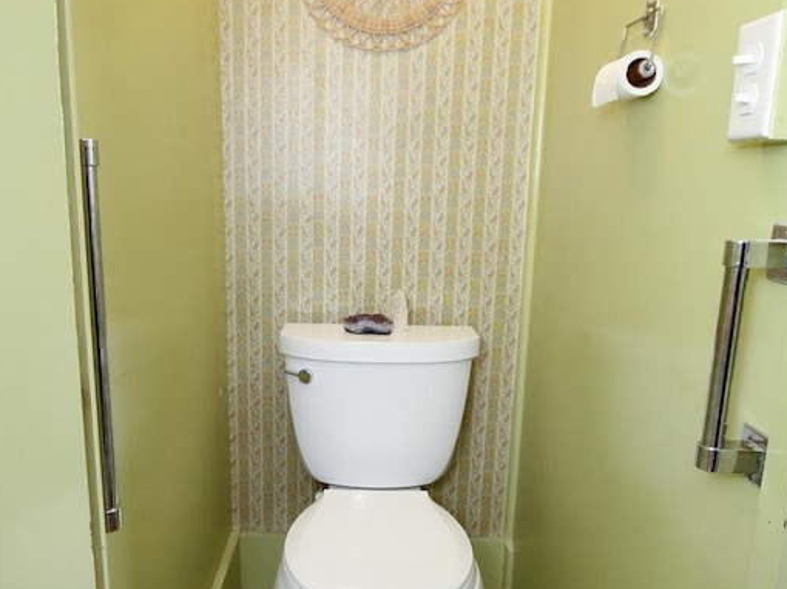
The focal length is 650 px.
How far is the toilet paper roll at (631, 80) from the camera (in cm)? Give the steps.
Edge pixels: (592, 85), (663, 69)
Real size ≈ 11.0 cm
Size in the image = √((663 - 592)² + (85 - 69)²) = 73 px
Distance = focal length · real size / size in the image = 650 · 11.0 / 73 = 97.9 cm
